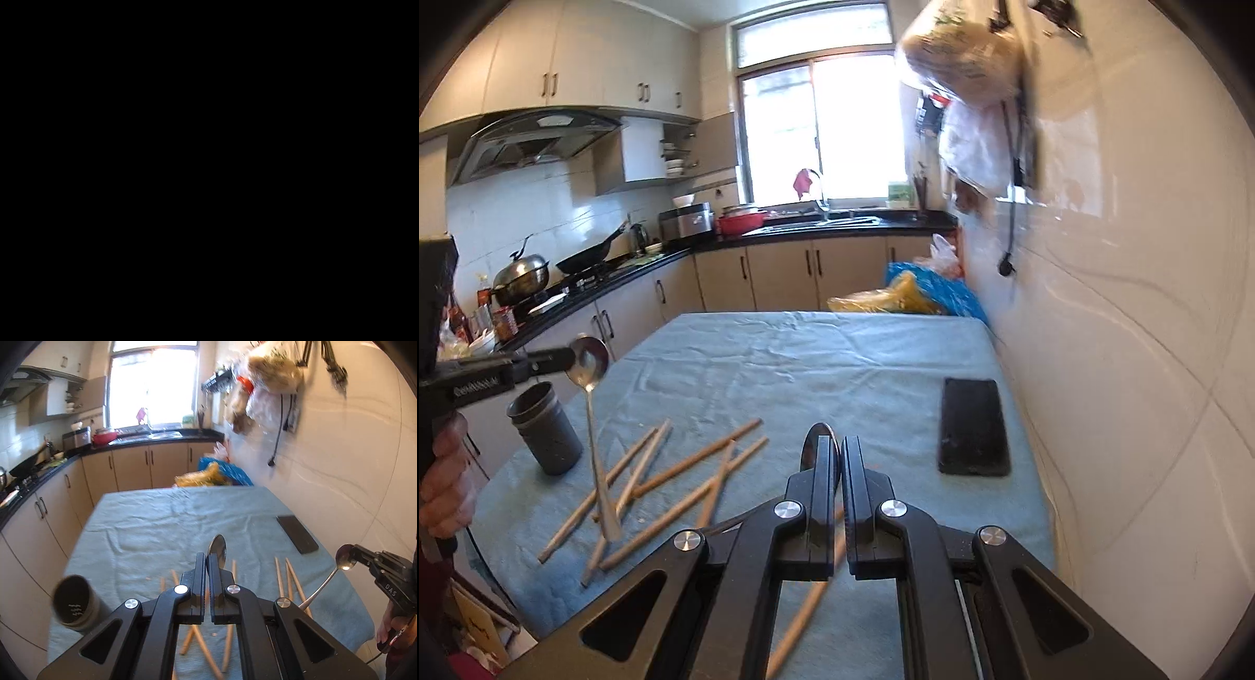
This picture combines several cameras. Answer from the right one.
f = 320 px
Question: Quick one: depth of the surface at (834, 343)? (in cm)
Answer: Close to 54.2 centimetres.

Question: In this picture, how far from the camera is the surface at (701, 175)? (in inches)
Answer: Somewhere near 75.0 inches.

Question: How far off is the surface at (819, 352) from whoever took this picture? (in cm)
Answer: Its depth is about 52.0 centimetres.

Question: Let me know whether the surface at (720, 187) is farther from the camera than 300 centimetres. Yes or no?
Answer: no

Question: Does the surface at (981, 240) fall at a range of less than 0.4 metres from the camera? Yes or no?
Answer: no

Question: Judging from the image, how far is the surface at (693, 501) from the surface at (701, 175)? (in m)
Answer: They're about 2.349 metres apart.

